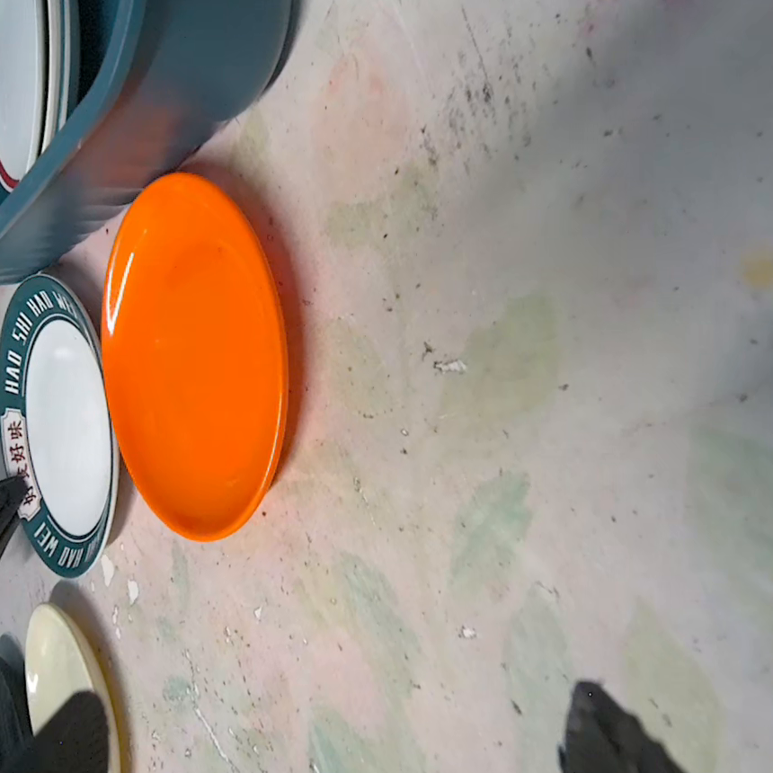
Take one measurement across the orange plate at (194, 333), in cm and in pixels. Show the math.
Actual size ≈ 14.8 cm
Opposite edges: (190, 174), (200, 540)
Size in the image = √((200 - 190)² + (540 - 174)²) = 366 px
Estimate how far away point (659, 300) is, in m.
0.14
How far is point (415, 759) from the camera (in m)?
0.21
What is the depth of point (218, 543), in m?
0.29
